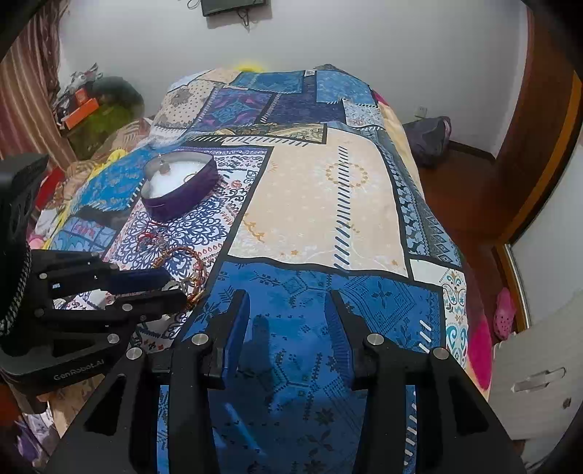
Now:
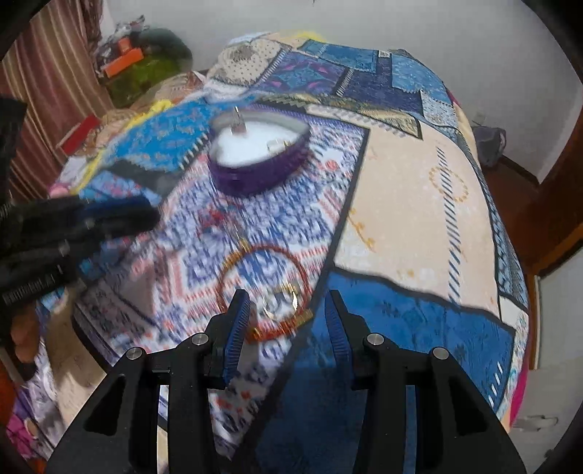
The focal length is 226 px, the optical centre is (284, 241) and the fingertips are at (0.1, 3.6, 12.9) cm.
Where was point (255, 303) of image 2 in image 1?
[171, 289]
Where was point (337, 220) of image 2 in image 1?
[232, 223]
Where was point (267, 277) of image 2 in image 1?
[180, 270]
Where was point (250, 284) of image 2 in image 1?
[168, 277]
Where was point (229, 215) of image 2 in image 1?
[158, 234]
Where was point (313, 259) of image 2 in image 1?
[211, 253]
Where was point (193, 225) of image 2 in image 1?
[135, 245]
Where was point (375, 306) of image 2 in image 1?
[254, 279]
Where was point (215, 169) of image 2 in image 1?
[148, 203]
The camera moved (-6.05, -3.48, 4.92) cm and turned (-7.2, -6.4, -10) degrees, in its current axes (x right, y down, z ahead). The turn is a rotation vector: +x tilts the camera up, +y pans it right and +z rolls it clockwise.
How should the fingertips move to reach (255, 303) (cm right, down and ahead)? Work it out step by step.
In image 1: (171, 289)
Lens distortion: noticeable, but triangulation still works here
Without the rotation = (171, 289) rotated by (7.2, 6.4, 10) degrees = (198, 242)
Parallax in y = 242 - 303 = -61 px
Pixels from centre = 242 - 241 = 1 px
Depth = (focal length * move down - pixels from centre * move ahead) / parallax = (226 * (-3.48) - 1 * 4.92) / (-61) = (-786.48 - 4.92) / (-61) = -791.4 / (-61) = 13.0 cm
Right of the camera = (x - centre x) * depth / focal length = (255 - 284) * 13.0 / 226 = -1.7 cm
Down from the camera = (y - centre y) * depth / focal length = (303 - 241) * 13.0 / 226 = 3.6 cm
From the fingertips = (right, down, depth) - fingertips = (-1.7, 3.6, 13.0) - (0.1, 3.6, 12.9) = (-1.8, 0.0, 0.1) cm
If I closed now, would that point be between the fingertips? yes
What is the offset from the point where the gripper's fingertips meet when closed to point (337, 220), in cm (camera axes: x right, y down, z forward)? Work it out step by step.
In image 1: (232, 223)
Lens distortion: small
Without the rotation = (232, 223) rotated by (7.2, 6.4, 10) degrees = (264, 188)
Parallax in x = 264 - 337 = -73 px
Pixels from centre = 264 - 284 = -20 px
Depth = (focal length * move right - pixels from centre * move ahead) / parallax = (226 * (-6.05) - (-20) * 4.92) / (-73) = (-1367.3 - (-98.4)) / (-73) = -1268.9 / (-73) = 17.4 cm
Right of the camera = (x - centre x) * depth / focal length = (337 - 284) * 17.4 / 226 = 4.1 cm
Down from the camera = (y - centre y) * depth / focal length = (220 - 241) * 17.4 / 226 = -1.6 cm
From the fingertips = (right, down, depth) - fingertips = (4.1, -1.6, 17.4) - (0.1, 3.6, 12.9) = (4.0, -5.2, 4.5) cm
If I closed now, would that point be between the fingertips? no
